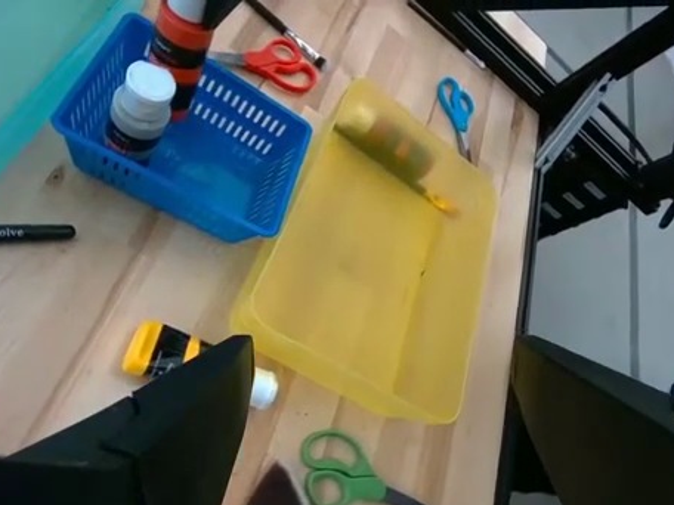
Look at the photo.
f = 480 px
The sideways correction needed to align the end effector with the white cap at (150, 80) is 12 cm to the left.
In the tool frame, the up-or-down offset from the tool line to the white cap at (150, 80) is 6 cm up.
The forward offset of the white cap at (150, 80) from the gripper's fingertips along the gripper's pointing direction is 19 cm.
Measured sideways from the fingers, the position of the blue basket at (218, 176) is 11 cm to the left.
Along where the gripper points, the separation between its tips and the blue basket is 29 cm.
